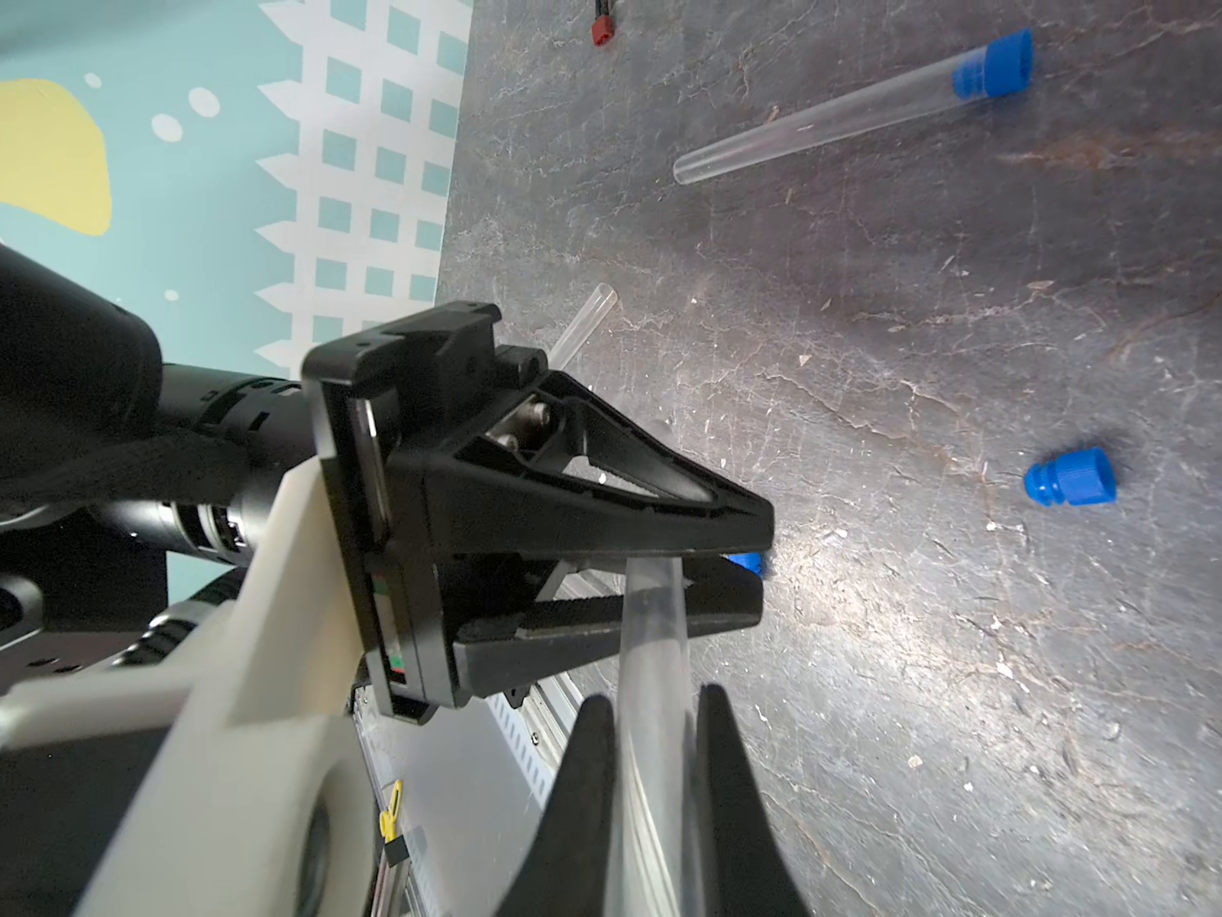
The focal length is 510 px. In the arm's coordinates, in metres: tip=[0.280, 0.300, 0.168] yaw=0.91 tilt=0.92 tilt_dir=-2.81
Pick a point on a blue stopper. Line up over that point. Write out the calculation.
Blue stopper: pixel (1077, 479)
Going straight down, the gripper lands at: (939, 582)
Offset right in the picture ≈ 0.044 m
Offset up in the picture ≈ 0.040 m
Picture right, in the arm's axes = (cos(yaw), sin(yaw)) = (cos(0.91), sin(0.91)) = (0.614, 0.790)
Picture up, in the arm's axes = (-sin(yaw), cos(yaw)) = (-0.790, 0.614)
Move = offset right * picture right + offset up * picture up = 0.044 * (0.614, 0.790) + 0.040 * (-0.790, 0.614) = (-0.005, 0.059) m
Goal = tip + move = (0.280, 0.300) + (-0.005, 0.059) = (0.275, 0.359) m
Distance to move = sqrt((-0.005)^2 + 0.059^2) = 0.059 m
Already lined up (within 0.02 m)? 0.059 >= 0.02, so no
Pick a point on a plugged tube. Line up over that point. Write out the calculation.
Plugged tube: pixel (981, 74)
Going straight down, the gripper lands at: (939, 582)
Offset right in the picture ≈ 0.017 m
Offset up in the picture ≈ 0.168 m
Picture right, in the arm's axes = (cos(yaw), sin(yaw)) = (cos(0.91), sin(0.91)) = (0.614, 0.790)
Picture up, in the arm's axes = (-sin(yaw), cos(yaw)) = (-0.790, 0.614)
Move = offset right * picture right + offset up * picture up = 0.017 * (0.614, 0.790) + 0.168 * (-0.790, 0.614) = (-0.122, 0.117) m
Goal = tip + move = (0.280, 0.300) + (-0.122, 0.117) = (0.158, 0.417) m
Distance to move = sqrt((-0.122)^2 + 0.117^2) = 0.169 m
Already lined up (within 0.02 m)? 0.169 >= 0.02, so no
